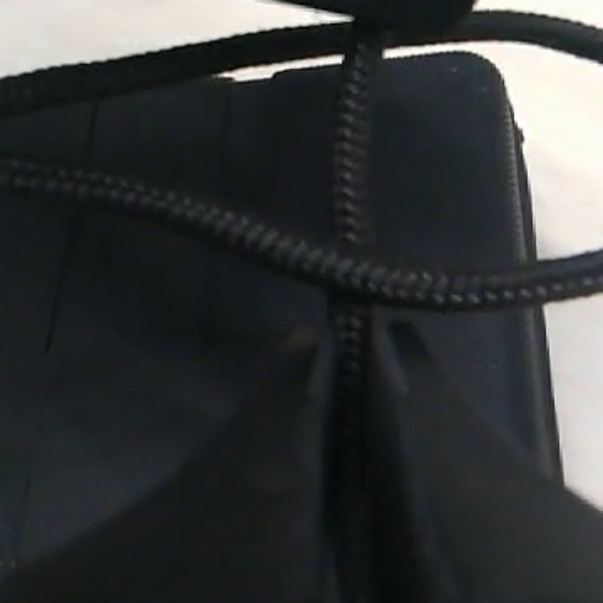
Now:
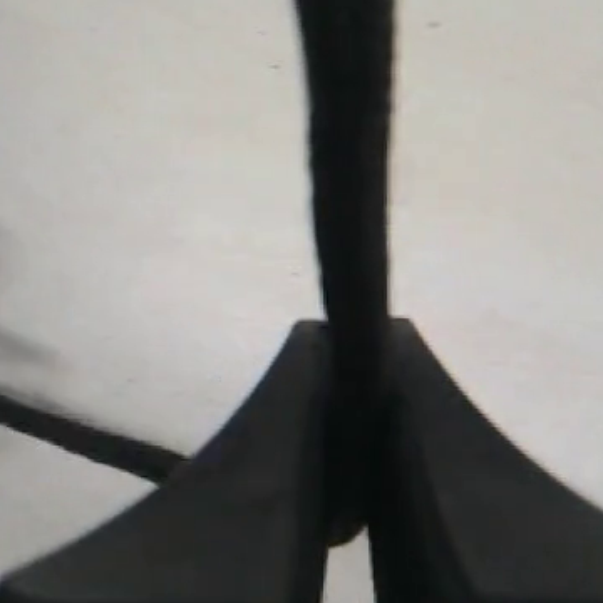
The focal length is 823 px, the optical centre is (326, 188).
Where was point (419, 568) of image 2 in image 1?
on the gripper
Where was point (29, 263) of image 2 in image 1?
out of view
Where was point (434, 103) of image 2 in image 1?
out of view
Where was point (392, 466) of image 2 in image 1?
on the gripper
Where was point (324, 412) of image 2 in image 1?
on the gripper
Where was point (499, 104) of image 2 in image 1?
out of view
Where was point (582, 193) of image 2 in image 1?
out of view
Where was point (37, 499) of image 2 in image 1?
out of view
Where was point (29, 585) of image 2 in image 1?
on the gripper
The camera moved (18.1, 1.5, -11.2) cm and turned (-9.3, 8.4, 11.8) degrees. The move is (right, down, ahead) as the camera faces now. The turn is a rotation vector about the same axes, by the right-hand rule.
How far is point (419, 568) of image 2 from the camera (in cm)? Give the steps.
In image 1: it moves with the camera, so can't triangulate
Depth by eye ≈ 6.4 cm
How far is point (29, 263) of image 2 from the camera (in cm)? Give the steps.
In image 1: out of view, so can't triangulate
Depth by eye ≈ 34.0 cm
